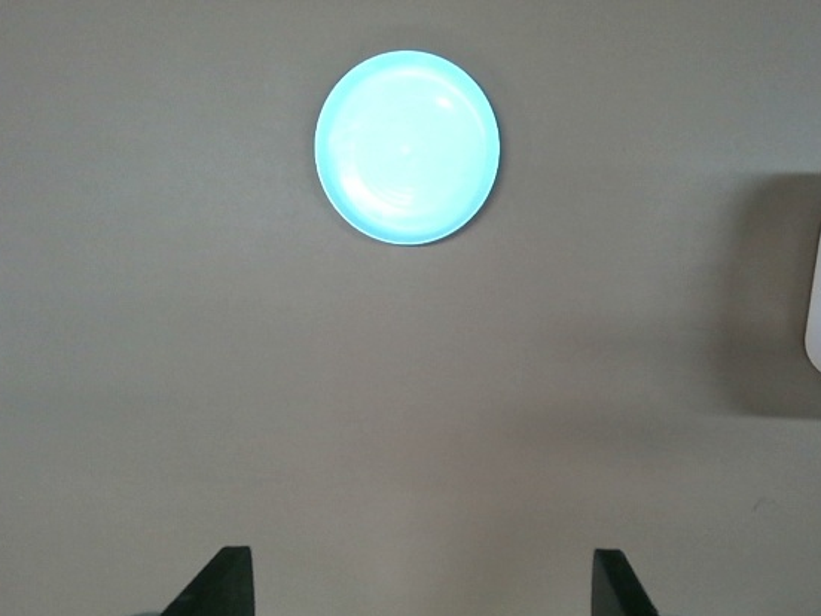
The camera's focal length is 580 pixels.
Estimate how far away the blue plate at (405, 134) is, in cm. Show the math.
Real span: about 18.5 cm
Opposite edges: (407, 51), (407, 244)
Apparent span = 244 - 51 = 193 px
Distance from the camera = focal length * real span / apparent span = 580 * 18.5 / 193 = 55.6 cm
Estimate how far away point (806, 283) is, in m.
0.602
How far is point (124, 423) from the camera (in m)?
0.654
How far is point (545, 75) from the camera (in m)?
0.572
